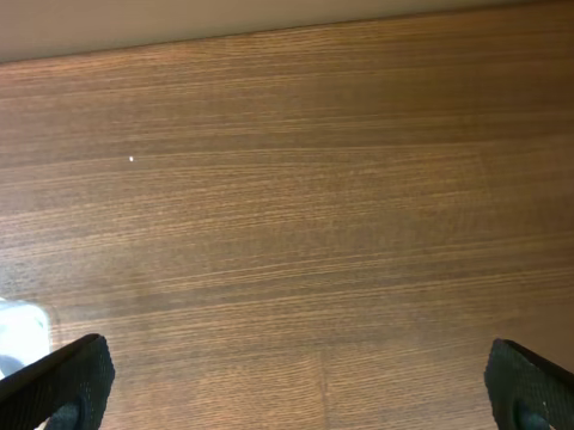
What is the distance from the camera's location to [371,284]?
31.2 centimetres

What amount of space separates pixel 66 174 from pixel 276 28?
228 mm

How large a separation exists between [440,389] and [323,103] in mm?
257

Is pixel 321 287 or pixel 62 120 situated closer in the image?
pixel 321 287

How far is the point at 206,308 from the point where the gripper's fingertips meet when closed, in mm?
223

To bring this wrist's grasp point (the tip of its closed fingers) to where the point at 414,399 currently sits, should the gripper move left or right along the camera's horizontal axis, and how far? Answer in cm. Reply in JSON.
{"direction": "right", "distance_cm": 9.5}

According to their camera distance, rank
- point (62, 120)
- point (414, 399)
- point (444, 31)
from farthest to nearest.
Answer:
point (444, 31) > point (62, 120) > point (414, 399)

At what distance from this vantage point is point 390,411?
0.953 feet

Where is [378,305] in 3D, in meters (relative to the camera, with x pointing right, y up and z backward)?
(0.073, -0.072, -0.308)

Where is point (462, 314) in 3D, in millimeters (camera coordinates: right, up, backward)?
(142, -81, -308)

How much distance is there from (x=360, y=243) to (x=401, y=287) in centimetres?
4.8

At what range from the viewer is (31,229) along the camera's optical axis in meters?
0.315

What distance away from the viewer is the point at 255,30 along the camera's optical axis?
1.190ft

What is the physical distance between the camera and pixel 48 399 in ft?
0.241

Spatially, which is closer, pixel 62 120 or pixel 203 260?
pixel 203 260

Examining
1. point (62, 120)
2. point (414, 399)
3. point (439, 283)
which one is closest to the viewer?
point (414, 399)

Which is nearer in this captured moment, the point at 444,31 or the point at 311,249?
the point at 311,249

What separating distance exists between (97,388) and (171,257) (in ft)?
0.746

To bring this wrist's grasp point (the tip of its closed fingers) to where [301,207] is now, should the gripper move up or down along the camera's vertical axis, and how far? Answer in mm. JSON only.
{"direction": "up", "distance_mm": 41}

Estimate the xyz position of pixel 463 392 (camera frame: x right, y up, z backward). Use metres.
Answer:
(0.137, -0.137, -0.295)

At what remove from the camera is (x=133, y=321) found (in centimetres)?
30.0

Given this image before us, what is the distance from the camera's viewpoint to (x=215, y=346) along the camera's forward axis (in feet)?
0.977

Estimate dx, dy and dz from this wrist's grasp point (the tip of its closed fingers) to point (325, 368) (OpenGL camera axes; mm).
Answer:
(27, -83, -201)

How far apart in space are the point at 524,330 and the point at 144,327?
0.991 ft

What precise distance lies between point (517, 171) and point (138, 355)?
35.2 centimetres

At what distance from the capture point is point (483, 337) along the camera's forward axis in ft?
1.000

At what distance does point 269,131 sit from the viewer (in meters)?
0.340
